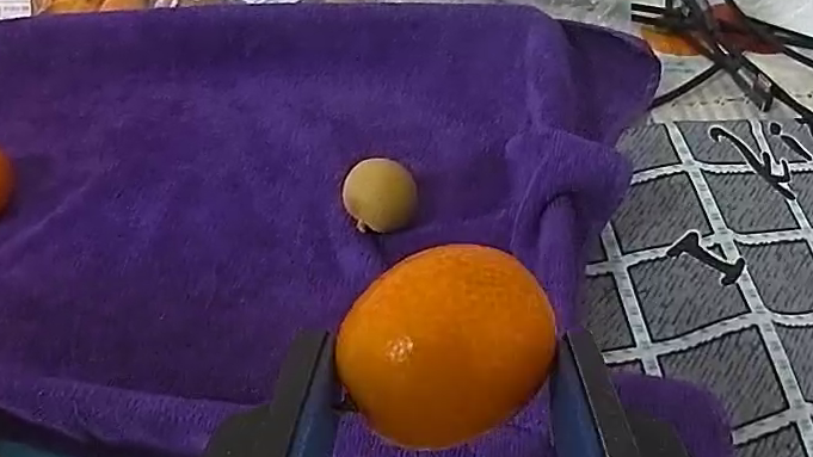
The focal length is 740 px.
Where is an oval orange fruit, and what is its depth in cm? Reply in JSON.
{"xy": [447, 345], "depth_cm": 10.4}
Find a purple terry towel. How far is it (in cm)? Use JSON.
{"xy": [176, 233], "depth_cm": 27.9}
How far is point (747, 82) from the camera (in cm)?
33.5
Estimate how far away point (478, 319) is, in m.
0.106
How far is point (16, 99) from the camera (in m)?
0.341
